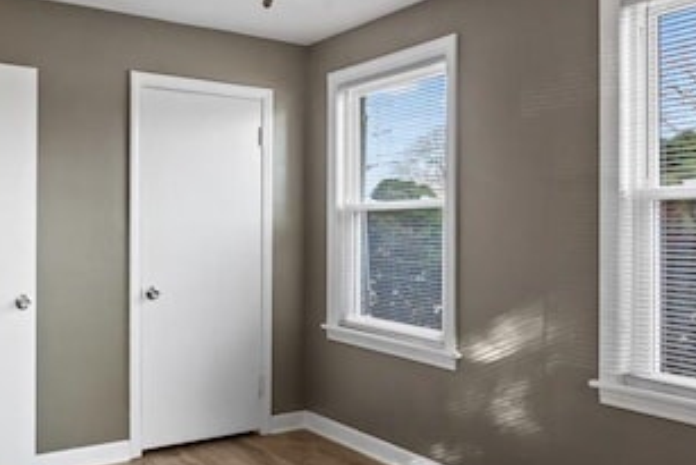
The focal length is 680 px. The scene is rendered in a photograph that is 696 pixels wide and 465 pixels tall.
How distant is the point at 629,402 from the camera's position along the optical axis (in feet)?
9.19

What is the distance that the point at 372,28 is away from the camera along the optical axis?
407cm

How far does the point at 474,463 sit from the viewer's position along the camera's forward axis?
3.39 meters

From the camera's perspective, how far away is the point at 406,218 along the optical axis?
3956 mm

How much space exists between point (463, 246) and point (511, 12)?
111 cm

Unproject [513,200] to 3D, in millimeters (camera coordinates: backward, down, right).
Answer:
(-3283, -142, 738)

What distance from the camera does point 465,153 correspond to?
3.51m

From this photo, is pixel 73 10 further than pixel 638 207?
Yes

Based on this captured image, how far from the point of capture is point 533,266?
3.19 m

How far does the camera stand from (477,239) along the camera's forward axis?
11.3 feet

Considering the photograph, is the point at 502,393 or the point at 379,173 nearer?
the point at 502,393

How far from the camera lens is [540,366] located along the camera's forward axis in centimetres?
313

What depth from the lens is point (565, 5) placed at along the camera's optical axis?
121 inches

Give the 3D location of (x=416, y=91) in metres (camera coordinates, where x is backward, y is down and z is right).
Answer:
(-3.89, -0.78, 0.35)

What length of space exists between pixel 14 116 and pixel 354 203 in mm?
2028

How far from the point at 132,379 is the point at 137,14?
6.89 feet

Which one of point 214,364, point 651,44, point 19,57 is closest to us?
point 651,44

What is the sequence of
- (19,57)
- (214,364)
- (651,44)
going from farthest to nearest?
(214,364) > (19,57) > (651,44)

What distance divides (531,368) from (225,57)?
2.53 m

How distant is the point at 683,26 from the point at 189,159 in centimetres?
255

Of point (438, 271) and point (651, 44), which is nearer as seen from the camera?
point (651, 44)

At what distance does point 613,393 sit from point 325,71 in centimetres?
258

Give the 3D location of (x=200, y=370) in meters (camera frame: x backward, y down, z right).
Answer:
(-4.06, 0.85, -0.91)
